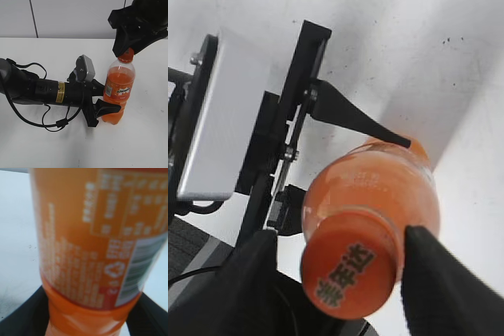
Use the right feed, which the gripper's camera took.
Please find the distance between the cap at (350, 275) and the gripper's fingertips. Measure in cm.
1.1cm.
